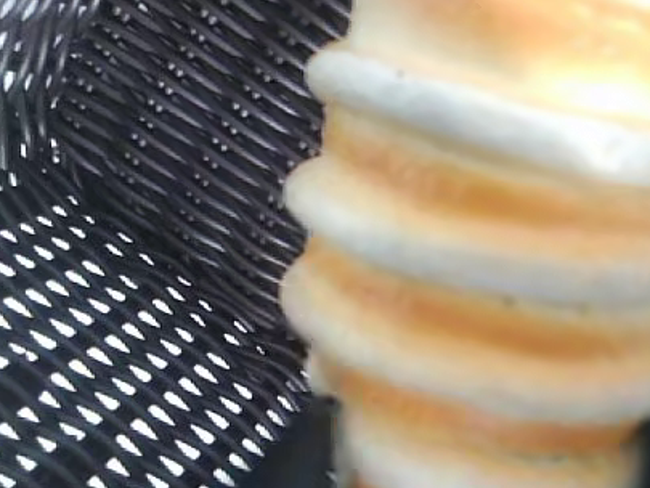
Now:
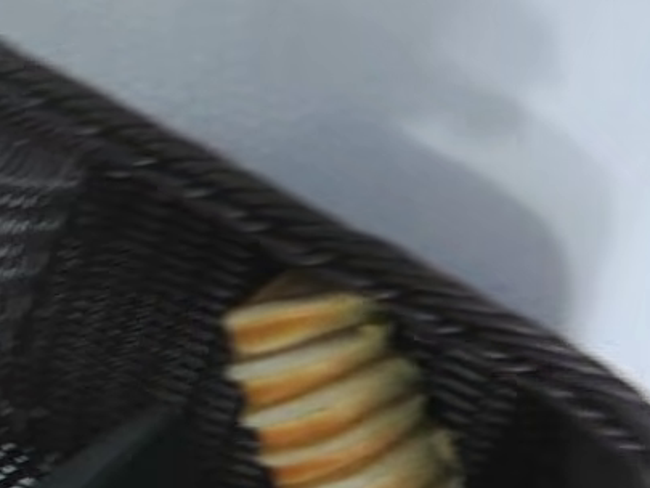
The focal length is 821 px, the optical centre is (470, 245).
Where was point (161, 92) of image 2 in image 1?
out of view
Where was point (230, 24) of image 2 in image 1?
out of view
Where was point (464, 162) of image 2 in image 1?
out of view
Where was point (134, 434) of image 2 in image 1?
on the gripper
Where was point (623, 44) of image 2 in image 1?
out of view
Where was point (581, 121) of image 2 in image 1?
out of view
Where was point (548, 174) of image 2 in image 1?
out of view
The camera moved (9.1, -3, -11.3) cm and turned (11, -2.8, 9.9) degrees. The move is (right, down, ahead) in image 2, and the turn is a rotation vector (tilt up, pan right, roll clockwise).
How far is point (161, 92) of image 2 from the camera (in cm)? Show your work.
In image 1: out of view, so can't triangulate
Depth ≈ 32.5 cm
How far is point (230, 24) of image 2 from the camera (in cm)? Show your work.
In image 1: out of view, so can't triangulate
Depth ≈ 32.3 cm
